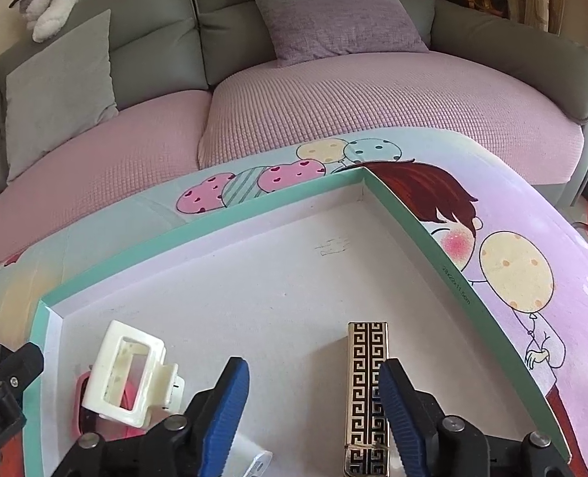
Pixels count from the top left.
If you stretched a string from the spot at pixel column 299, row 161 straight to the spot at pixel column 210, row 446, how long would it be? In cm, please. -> About 27.1 centimeters apart.
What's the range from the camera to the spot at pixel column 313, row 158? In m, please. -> Its depth is about 0.299 meters.
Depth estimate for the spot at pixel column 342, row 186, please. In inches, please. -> 9.0 inches from the camera.
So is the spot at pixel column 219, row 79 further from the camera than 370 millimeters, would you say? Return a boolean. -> true
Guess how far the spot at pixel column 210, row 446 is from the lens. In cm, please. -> 6.5 centimeters from the camera.
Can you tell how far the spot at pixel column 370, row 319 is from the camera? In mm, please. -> Depth: 168 millimeters.
